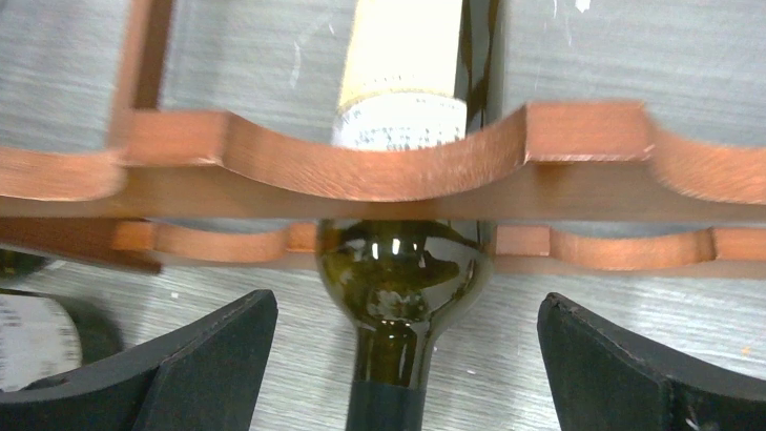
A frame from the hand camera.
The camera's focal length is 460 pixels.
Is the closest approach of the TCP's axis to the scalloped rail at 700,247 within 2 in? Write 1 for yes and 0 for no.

0

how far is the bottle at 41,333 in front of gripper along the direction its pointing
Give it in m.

0.02 m forward.

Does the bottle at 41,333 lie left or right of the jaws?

My answer: left.

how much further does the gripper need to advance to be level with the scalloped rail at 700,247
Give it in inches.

2 in from the fingertips.

